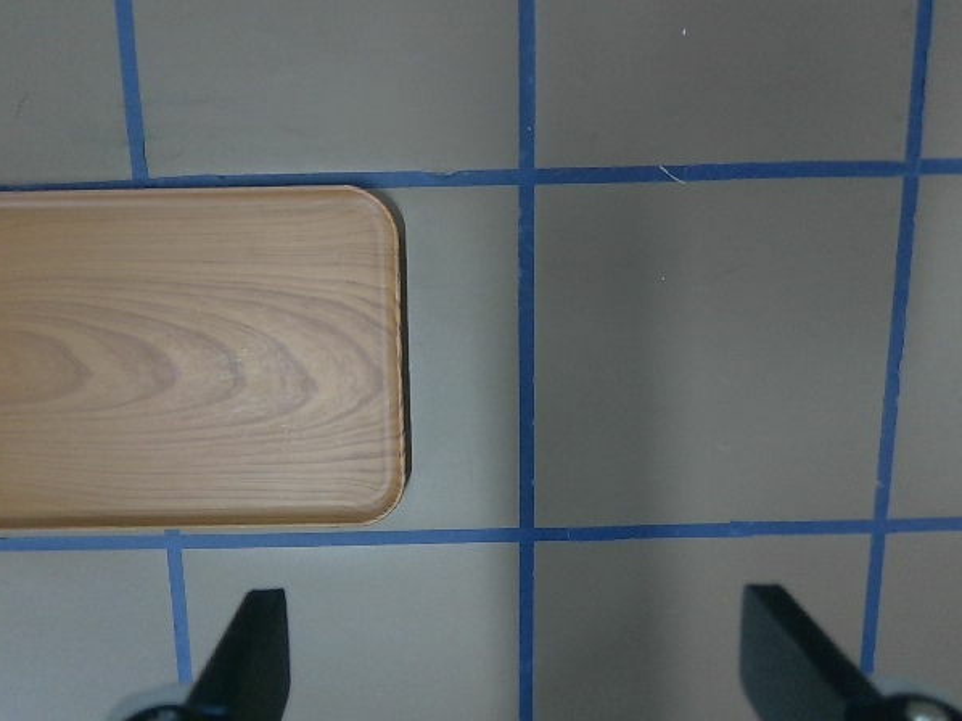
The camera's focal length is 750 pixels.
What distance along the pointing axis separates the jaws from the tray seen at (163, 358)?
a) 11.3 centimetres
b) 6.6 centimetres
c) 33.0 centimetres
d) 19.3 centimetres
c) 33.0 centimetres
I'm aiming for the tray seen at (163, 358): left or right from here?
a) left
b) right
a) left
